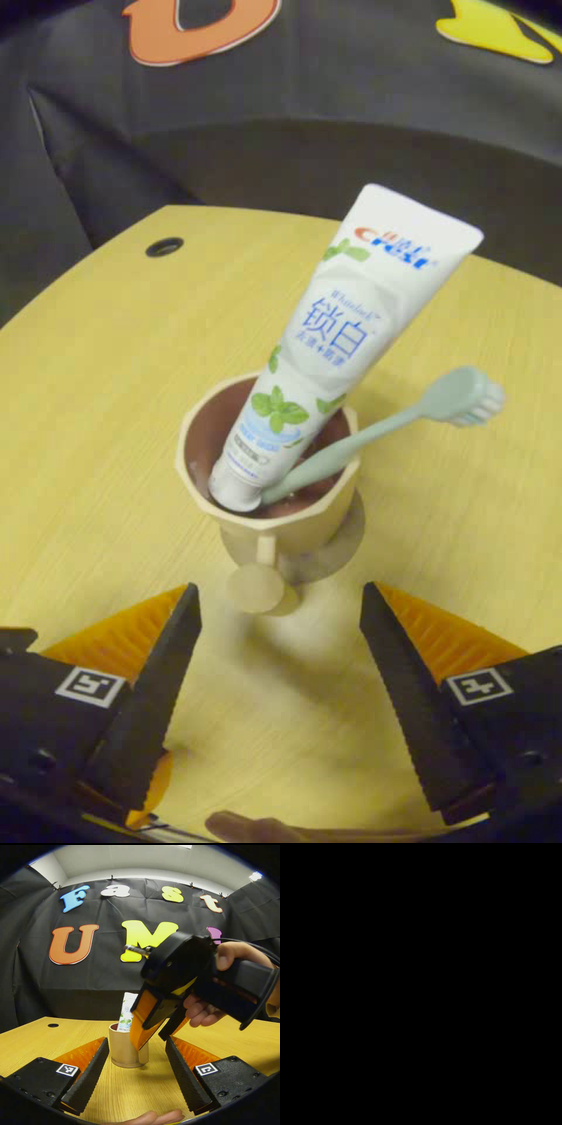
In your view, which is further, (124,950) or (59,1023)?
(124,950)

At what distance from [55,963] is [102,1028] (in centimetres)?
44.6

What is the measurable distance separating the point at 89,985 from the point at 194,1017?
20.79 inches

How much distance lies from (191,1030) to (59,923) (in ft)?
3.12

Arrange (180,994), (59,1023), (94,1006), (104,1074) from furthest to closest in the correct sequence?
1. (94,1006)
2. (59,1023)
3. (104,1074)
4. (180,994)

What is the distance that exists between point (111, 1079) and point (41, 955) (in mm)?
713

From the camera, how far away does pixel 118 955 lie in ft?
2.02

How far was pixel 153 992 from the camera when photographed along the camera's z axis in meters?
0.13

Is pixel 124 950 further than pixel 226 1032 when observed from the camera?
Yes

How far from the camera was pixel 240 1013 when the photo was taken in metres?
0.09

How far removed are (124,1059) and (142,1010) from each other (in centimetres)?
15.3

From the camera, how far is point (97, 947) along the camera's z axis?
59.7cm

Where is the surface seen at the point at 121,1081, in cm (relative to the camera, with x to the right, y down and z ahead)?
(-3.2, 19.6, 15.8)

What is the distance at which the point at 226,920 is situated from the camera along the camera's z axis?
69.8 cm

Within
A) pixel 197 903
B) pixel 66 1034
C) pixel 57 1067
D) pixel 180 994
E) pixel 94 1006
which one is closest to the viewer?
pixel 57 1067

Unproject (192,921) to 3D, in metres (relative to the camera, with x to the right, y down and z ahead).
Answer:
(0.357, -0.491, 0.688)

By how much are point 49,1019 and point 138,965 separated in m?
0.56

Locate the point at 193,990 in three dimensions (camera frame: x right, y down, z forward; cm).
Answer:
(6.7, 0.8, 14.5)

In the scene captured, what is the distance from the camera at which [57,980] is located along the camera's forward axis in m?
0.53

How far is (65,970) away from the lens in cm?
54.5

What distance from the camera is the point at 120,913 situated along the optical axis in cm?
63.7

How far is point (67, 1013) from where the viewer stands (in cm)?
54.5

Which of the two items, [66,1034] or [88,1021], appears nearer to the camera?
[66,1034]
